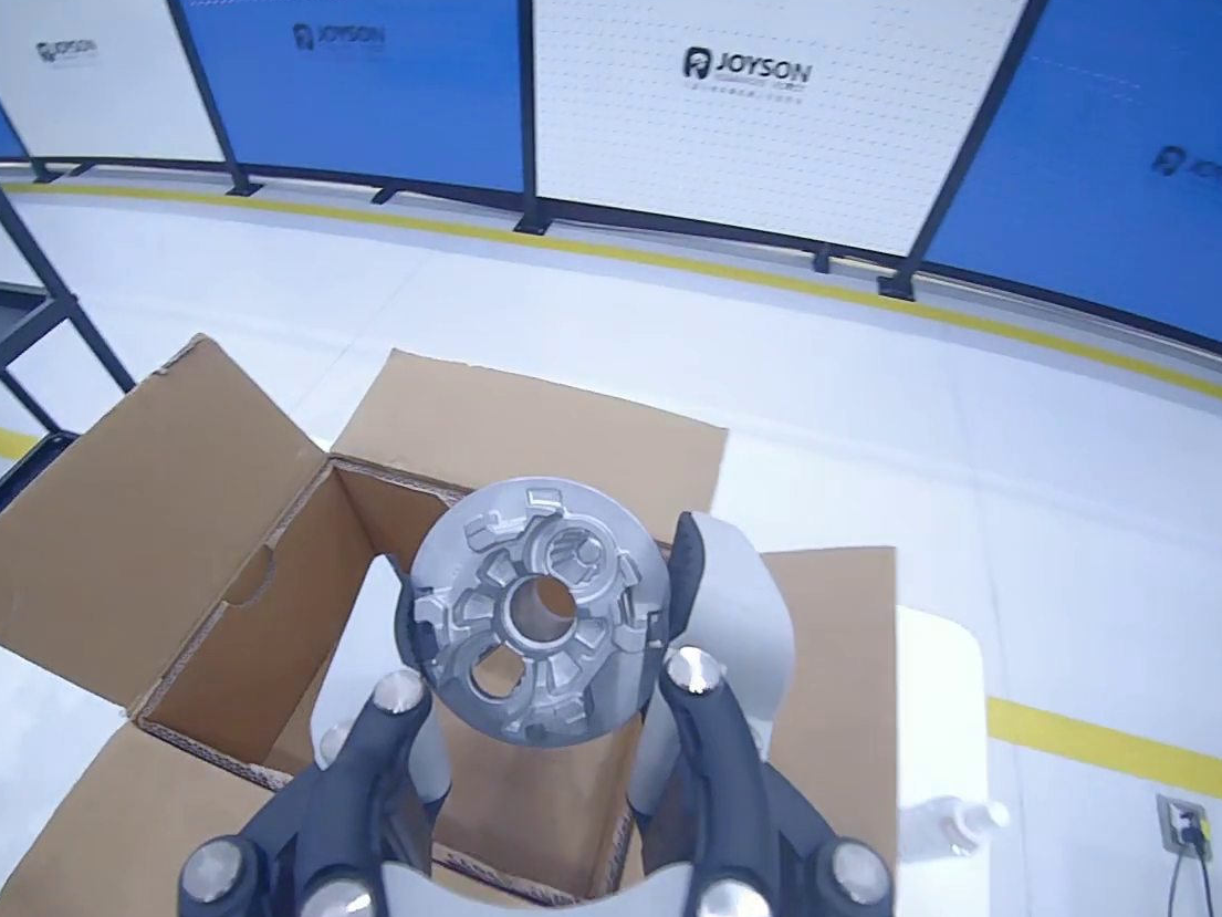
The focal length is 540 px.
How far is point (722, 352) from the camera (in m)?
1.823
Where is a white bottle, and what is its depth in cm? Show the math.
Pixel: (943, 826)
Endpoints: (950, 797), (955, 855)
Size in pixels = √((955 − 950)² + (855 − 797)²) = 58 px
True size ≈ 3.7 cm
Depth = focal length × true size / size in pixels = 540 × 3.7 / 58 = 34.4 cm
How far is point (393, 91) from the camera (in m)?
2.040
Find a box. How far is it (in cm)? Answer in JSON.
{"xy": [186, 563], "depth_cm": 36.3}
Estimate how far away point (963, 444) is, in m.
1.609
